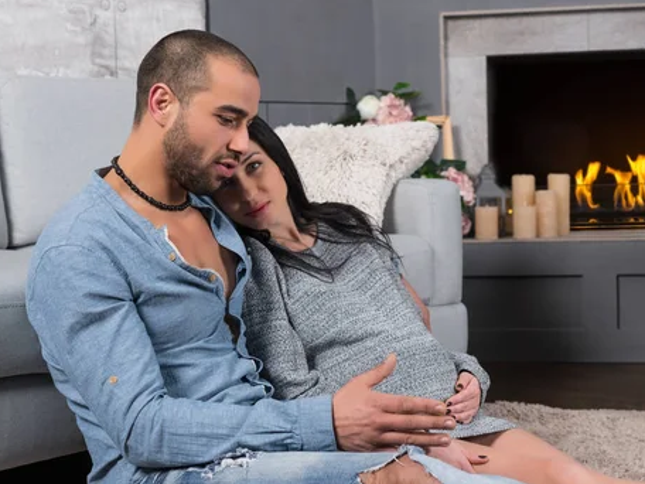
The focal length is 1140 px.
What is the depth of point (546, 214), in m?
4.004
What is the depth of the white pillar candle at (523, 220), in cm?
396.9
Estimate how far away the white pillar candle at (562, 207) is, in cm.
407.8
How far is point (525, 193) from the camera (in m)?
4.055
